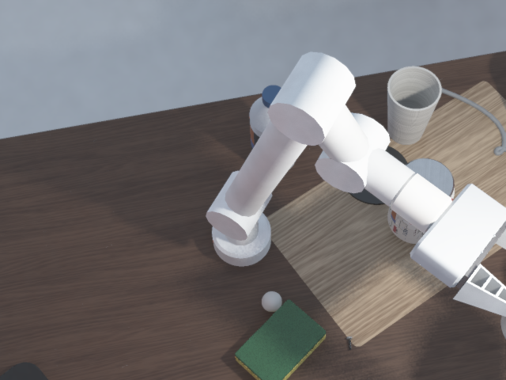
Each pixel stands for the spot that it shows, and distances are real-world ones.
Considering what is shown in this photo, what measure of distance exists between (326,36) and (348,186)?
1.50 m

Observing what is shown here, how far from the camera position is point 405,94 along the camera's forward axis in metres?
1.34

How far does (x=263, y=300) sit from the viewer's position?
1228 mm

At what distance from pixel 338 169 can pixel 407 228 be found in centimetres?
26.5

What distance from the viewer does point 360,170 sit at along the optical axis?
1010 mm

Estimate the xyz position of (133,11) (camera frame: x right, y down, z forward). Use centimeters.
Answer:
(-33.2, -49.5, 253.7)

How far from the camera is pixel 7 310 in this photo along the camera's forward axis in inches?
49.40

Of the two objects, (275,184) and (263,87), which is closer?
(275,184)

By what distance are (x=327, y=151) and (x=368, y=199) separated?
0.35m

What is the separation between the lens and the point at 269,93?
122.2cm

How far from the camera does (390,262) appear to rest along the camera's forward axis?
50.12 inches

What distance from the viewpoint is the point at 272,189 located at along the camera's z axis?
1087 millimetres

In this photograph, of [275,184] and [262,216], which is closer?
[275,184]

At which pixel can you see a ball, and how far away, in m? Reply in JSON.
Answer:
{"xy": [271, 302], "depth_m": 1.222}

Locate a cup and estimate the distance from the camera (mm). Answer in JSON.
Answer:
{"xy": [411, 95], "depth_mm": 1343}

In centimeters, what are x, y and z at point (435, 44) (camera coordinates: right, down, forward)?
(48.9, -38.9, 245.5)

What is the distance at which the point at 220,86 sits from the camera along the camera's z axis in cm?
240.9

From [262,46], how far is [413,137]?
1188 mm
